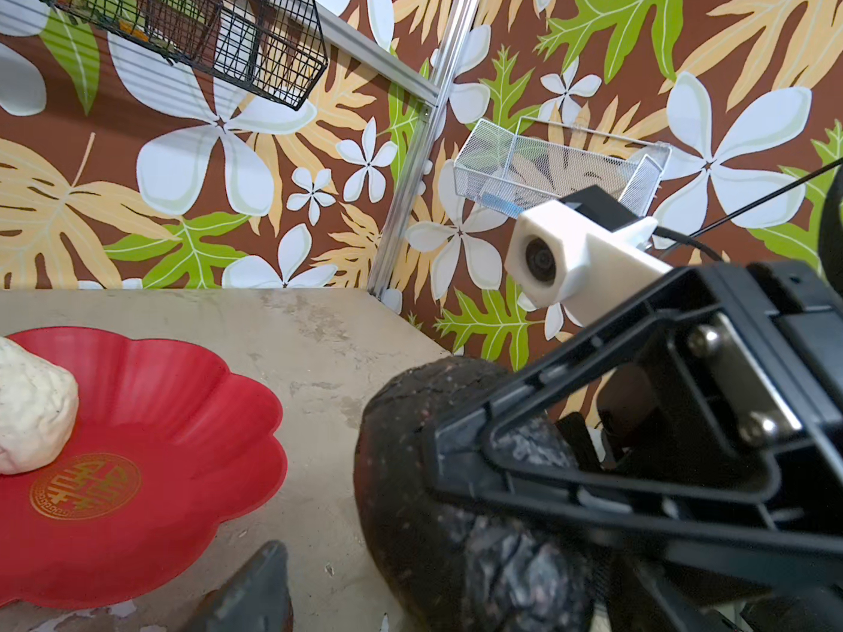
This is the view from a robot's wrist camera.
how far ahead along the gripper direction is the pear at (9,398)
Report lengths in millimeters. Number only.

154

What distance lies between the red fruit bowl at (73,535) and the tips of the gripper in millimeters? Number only.

301

Sideways distance, fingertips to the pear at (9,398) in millimeters? Number only. Count right as positive.

-275

